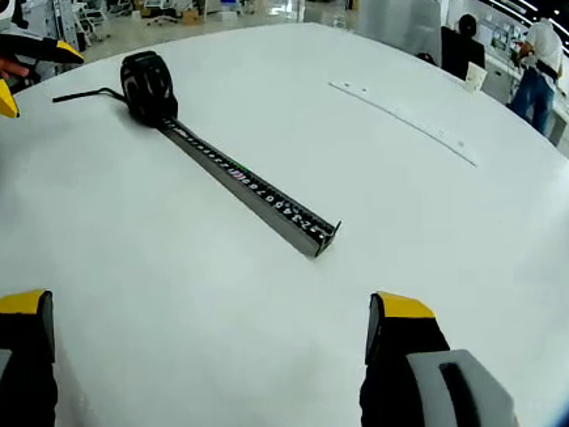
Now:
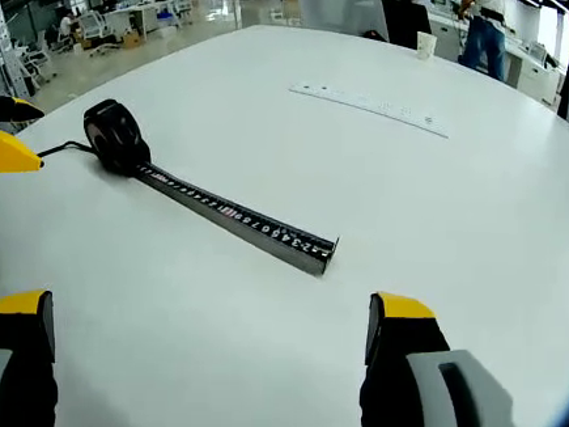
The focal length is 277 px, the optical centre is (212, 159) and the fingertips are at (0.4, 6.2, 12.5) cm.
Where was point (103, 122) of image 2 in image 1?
[139, 69]
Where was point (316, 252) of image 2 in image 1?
[314, 232]
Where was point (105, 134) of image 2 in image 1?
[137, 81]
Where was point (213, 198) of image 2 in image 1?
[226, 160]
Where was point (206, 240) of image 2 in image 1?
[211, 200]
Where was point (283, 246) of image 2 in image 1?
[283, 220]
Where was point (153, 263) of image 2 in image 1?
[151, 209]
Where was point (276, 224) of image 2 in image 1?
[281, 196]
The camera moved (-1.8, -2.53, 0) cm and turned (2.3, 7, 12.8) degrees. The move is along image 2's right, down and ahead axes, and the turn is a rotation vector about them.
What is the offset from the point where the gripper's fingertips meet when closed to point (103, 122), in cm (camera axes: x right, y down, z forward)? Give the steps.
Same point in image 1: (139, 69)
Lens distortion: too large to triangulate
Depth ≈ 29.9 cm
Right of the camera ≈ -12.4 cm
Down from the camera ≈ -4.2 cm
Offset = (right, down, depth) - fingertips = (-12.4, -4.2, 29.9) - (0.4, 6.2, 12.5) = (-12.8, -10.4, 17.4) cm
Would closing now pinch that exact spot? no
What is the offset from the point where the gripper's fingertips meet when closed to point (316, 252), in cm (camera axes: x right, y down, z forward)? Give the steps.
Same point in image 1: (314, 232)
Lens distortion: too large to triangulate
Depth ≈ 19.6 cm
Right of the camera ≈ 8.1 cm
Down from the camera ≈ 7.2 cm
Offset = (right, down, depth) - fingertips = (8.1, 7.2, 19.6) - (0.4, 6.2, 12.5) = (7.7, 1.0, 7.1) cm
Would closing now pinch that exact spot? no
